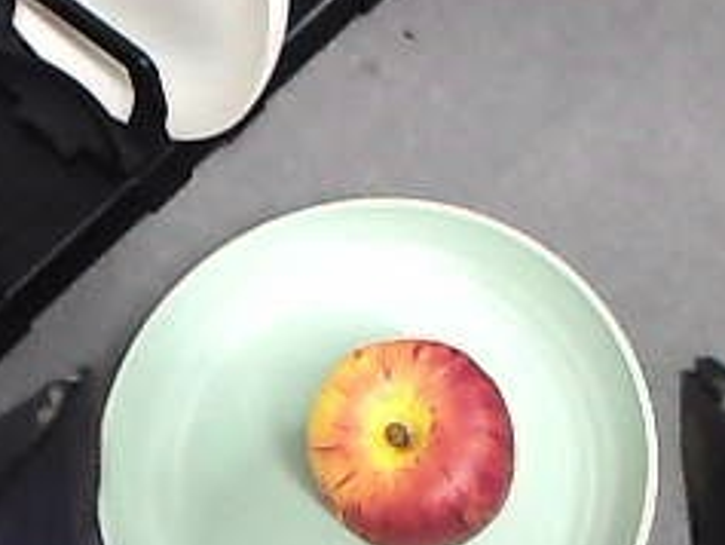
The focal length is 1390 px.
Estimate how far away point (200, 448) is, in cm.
52.5
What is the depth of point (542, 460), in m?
0.51
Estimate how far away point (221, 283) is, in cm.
54.3
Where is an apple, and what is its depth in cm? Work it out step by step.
Pixel: (408, 417)
Endpoints: (307, 447), (512, 447)
Size in pixels = 512 - 307 = 205 px
Real size ~ 7.0 cm
Depth = focal length * real size / size in pixels = 1390 * 7.0 / 205 = 47.5 cm
